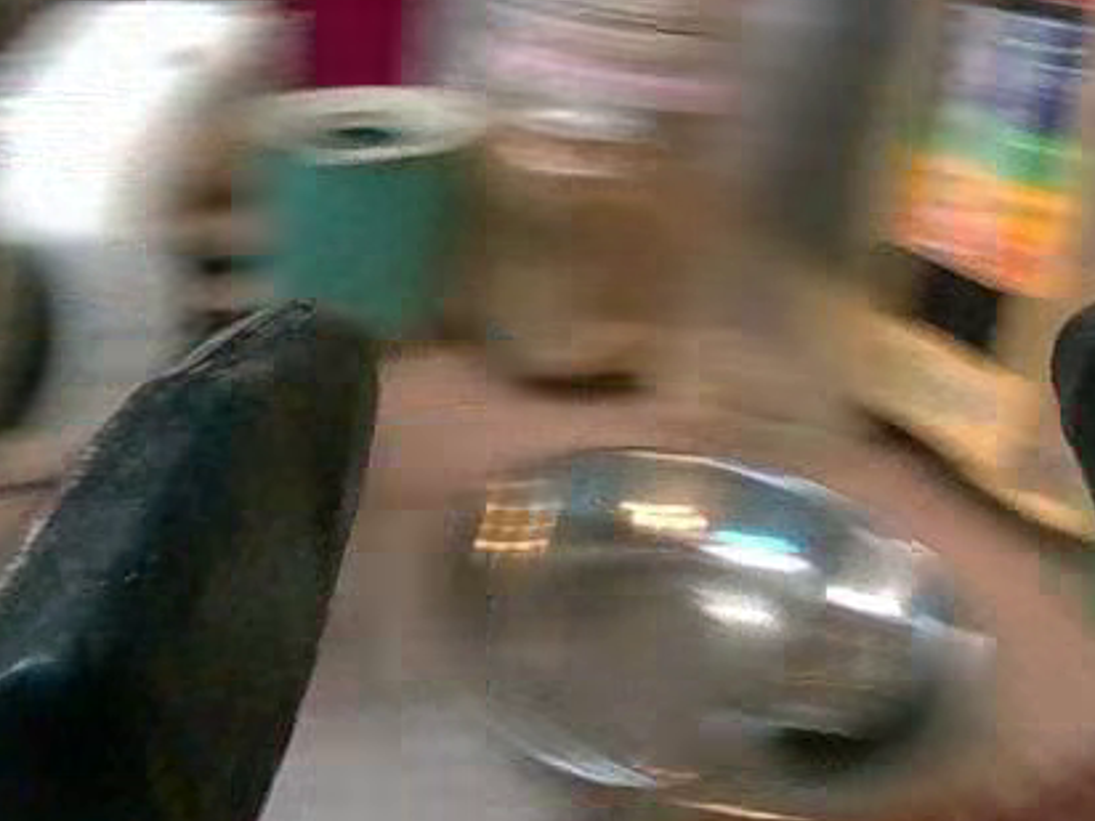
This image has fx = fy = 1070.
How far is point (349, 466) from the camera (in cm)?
9.0
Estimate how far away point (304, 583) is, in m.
0.078
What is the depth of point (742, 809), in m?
0.246
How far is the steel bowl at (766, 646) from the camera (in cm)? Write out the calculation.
True span ~ 14.7 cm
Edge pixels: (457, 578), (981, 694)
Span in the image = sqrt((981 - 457)**2 + (694 - 578)**2) = 537 px
Distance = focal length * true span / span in the image = 1070 * 14.7 / 537 = 29.3 cm
